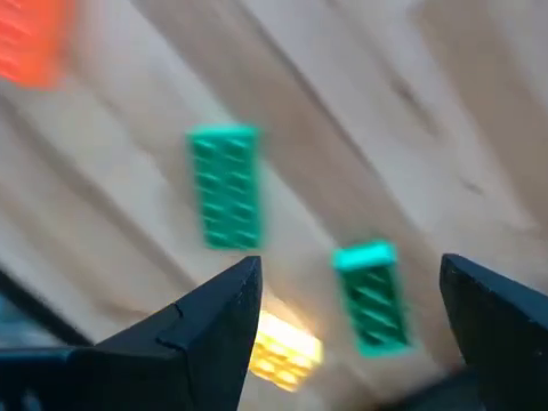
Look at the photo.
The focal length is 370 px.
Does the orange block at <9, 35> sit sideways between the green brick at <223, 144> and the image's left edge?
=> yes
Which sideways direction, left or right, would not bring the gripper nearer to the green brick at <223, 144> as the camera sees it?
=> right
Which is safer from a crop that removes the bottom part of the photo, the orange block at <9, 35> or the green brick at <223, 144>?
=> the orange block
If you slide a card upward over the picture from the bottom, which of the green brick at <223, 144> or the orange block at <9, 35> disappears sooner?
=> the green brick
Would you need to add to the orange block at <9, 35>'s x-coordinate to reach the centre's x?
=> yes
